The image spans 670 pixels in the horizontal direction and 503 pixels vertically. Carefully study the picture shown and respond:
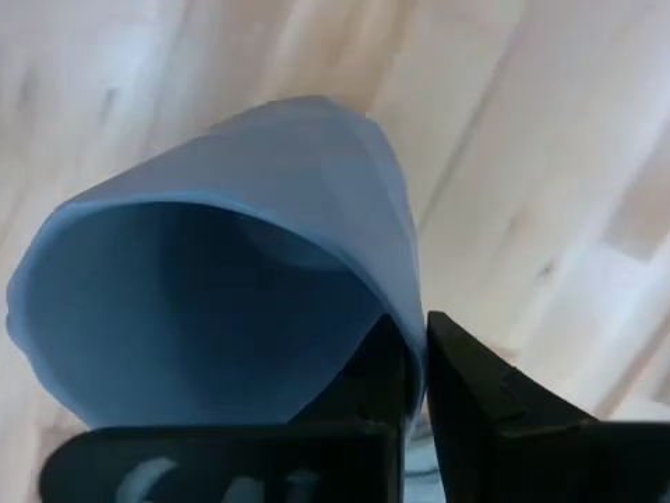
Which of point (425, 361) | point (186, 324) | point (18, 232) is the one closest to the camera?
point (425, 361)

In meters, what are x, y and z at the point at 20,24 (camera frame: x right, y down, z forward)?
(-0.112, -0.081, 0.171)

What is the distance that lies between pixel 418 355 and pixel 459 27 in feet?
0.51

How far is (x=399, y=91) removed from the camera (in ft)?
0.63

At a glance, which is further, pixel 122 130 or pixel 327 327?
pixel 122 130

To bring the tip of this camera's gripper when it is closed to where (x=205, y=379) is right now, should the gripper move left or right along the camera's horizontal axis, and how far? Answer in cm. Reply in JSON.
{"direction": "left", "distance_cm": 5.6}

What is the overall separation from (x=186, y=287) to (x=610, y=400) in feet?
0.86

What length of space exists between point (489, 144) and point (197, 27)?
131 mm

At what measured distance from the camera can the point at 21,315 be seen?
3.69 inches

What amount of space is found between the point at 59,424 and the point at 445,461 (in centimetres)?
22.1

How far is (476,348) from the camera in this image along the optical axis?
0.08 m

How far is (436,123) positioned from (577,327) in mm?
144

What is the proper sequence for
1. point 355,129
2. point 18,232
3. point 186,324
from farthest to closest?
1. point 18,232
2. point 355,129
3. point 186,324

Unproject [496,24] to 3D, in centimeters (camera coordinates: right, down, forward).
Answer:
(6.8, -9.6, 18.6)

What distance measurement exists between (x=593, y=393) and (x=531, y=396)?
0.25 m

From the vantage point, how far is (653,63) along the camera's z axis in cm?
19.8

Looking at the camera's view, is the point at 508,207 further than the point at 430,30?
Yes

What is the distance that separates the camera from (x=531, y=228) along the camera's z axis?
0.22 meters

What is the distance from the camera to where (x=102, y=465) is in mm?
38

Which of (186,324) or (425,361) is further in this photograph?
(186,324)

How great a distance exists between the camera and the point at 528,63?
0.19m

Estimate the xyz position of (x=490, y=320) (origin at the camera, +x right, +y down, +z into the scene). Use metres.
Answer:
(0.084, 0.037, 0.237)

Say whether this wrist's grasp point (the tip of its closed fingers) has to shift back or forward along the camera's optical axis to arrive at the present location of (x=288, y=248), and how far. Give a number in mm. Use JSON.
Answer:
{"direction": "forward", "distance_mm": 79}

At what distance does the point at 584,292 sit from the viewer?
0.24m

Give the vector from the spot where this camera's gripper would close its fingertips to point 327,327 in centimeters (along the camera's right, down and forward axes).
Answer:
(-2.1, 0.6, 5.0)

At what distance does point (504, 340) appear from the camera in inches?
9.56

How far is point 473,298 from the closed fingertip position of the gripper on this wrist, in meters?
0.13
